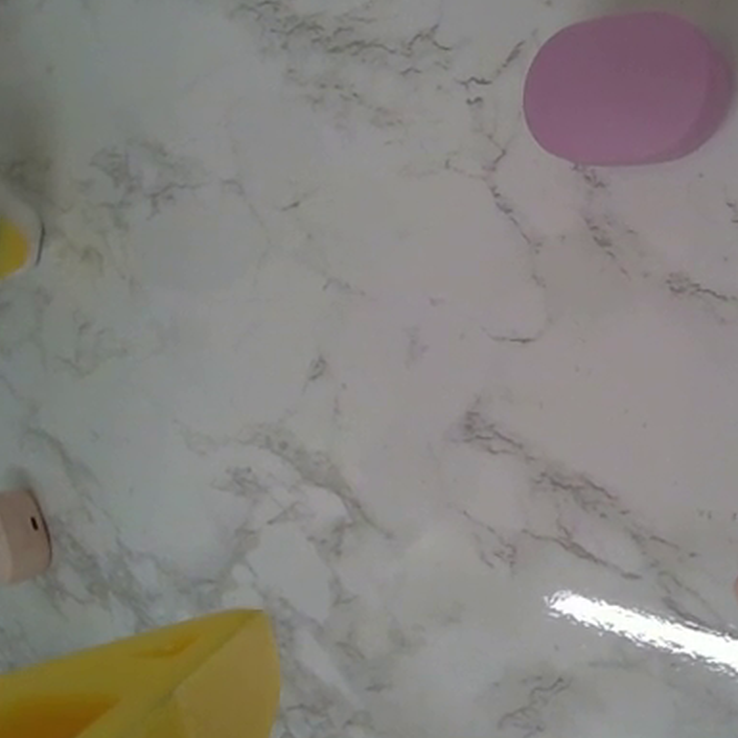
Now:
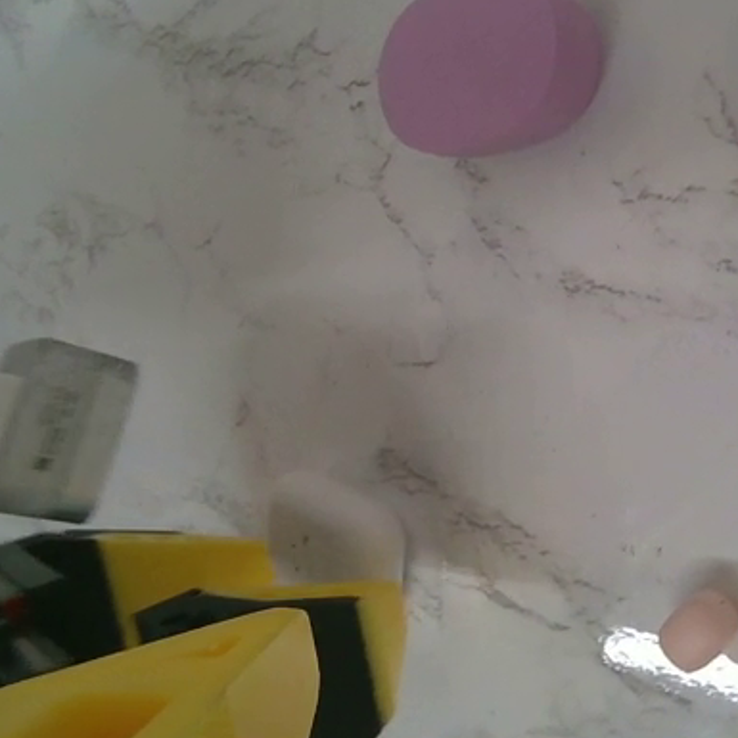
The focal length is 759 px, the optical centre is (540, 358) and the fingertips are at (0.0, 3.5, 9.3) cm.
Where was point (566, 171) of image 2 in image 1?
[683, 188]
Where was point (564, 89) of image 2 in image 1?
[703, 123]
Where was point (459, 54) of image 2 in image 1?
[611, 81]
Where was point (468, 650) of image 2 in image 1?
[539, 593]
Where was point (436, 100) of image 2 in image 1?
[583, 117]
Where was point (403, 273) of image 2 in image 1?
[508, 257]
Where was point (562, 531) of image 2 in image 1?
[643, 495]
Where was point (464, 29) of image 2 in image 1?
[620, 60]
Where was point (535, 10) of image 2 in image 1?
[691, 55]
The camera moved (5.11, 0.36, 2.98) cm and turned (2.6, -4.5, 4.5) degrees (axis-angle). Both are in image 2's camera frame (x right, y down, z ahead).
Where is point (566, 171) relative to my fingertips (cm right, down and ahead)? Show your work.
Same point in image 1: (683, 188)
Lens distortion: small
Corrected for the turn = (683, 188) rotated by (-2.6, 4.5, -4.5) degrees = (731, 208)
Disparity in x = 731 - 566 = 165 px
Pixels from centre = 731 - 540 = 191 px
Depth = (focal length · move right - pixels from centre · move ahead) / disparity = (759 · 5.11 - 191 · 2.98) / 165 = (3878.49 - 569.18) / 165 = 3309.31 / 165 = 20.1 cm
Right of the camera = (x - centre x) · depth / focal length = (566 - 540) · 20.1 / 759 = 0.7 cm
Down from the camera = (y - centre y) · depth / focal length = (171 - 358) · 20.1 / 759 = -5.0 cm
Offset = (right, down, depth) - fingertips = (0.7, -5.0, 20.1) - (0.0, 3.5, 9.3) = (0.7, -8.5, 10.8) cm
Between the fingers? no
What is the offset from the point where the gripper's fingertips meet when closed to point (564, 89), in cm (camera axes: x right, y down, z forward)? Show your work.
Same point in image 1: (703, 123)
Lens distortion: small
Corrected for the turn = (703, 123) rotated by (-2.6, 4.5, -4.5) degrees = (746, 142)
Disparity in x = 746 - 564 = 182 px
Pixels from centre = 746 - 540 = 206 px
Depth = (focal length · move right - pixels from centre · move ahead) / disparity = (759 · 5.11 - 206 · 2.98) / 182 = (3878.49 - 613.88) / 182 = 3264.61 / 182 = 17.9 cm
Right of the camera = (x - centre x) · depth / focal length = (564 - 540) · 17.9 / 759 = 0.6 cm
Down from the camera = (y - centre y) · depth / focal length = (89 - 358) · 17.9 / 759 = -6.3 cm
Offset = (right, down, depth) - fingertips = (0.6, -6.3, 17.9) - (0.0, 3.5, 9.3) = (0.6, -9.8, 8.6) cm
Between the fingers? no
